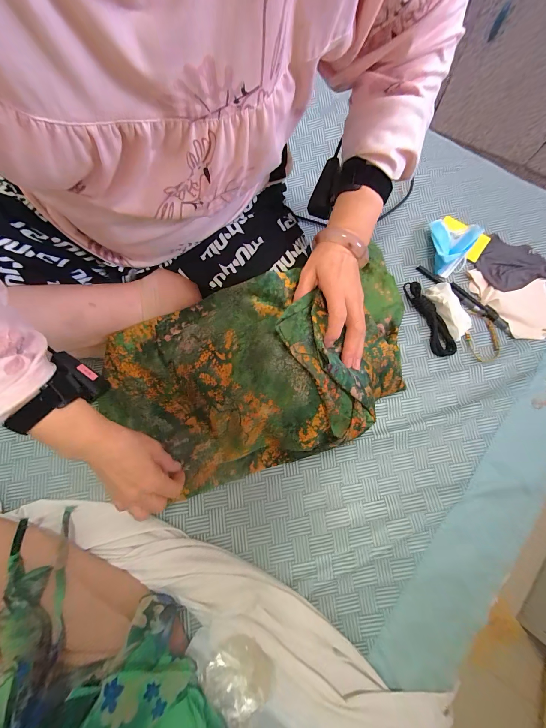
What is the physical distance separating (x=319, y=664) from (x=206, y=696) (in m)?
0.142

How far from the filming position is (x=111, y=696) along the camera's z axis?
0.897ft

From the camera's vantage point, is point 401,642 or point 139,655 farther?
point 401,642

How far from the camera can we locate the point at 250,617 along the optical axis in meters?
0.362

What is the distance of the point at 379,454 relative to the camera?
1.432ft

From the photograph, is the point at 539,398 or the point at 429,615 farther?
the point at 539,398

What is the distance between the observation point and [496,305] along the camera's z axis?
49.0 centimetres

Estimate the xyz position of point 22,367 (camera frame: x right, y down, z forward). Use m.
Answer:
(-0.248, 0.004, 0.276)

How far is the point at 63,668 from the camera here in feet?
0.999

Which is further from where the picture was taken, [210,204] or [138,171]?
[210,204]

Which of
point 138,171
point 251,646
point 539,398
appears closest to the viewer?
point 138,171

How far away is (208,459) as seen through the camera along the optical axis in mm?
421

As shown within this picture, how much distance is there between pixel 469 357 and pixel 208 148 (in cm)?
47.9

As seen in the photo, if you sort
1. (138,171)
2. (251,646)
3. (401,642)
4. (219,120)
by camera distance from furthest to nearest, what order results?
1. (401,642)
2. (251,646)
3. (138,171)
4. (219,120)

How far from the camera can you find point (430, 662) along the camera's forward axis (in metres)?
0.372

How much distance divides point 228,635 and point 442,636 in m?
0.291

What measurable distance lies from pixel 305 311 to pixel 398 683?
1.653 feet

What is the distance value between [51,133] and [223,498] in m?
0.440

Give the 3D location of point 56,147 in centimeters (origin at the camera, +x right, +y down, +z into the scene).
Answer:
(-16.6, -16.5, 21.3)

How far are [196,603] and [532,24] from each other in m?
1.465

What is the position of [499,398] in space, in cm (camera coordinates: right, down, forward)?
(37.1, 5.7, 45.7)

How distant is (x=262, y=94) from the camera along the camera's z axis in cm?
23.1

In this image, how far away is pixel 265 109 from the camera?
0.241 metres
